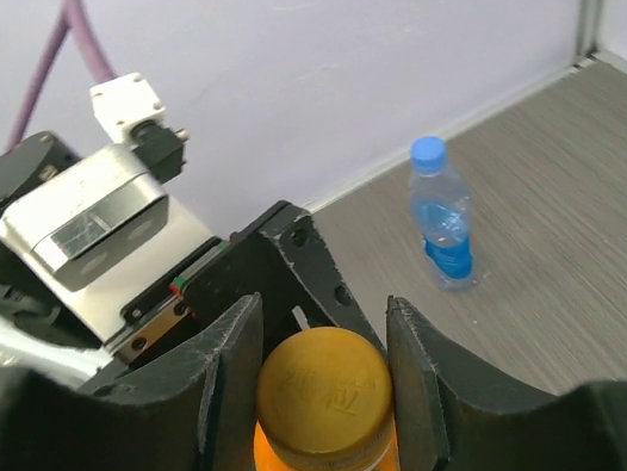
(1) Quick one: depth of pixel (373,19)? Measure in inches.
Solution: 25.2
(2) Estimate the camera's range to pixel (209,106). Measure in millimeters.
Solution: 650
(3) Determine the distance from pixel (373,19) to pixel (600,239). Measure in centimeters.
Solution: 41.0
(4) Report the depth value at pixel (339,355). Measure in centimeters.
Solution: 12.4
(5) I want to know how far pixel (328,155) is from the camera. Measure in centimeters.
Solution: 76.9
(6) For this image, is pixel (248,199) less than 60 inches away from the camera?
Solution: Yep.
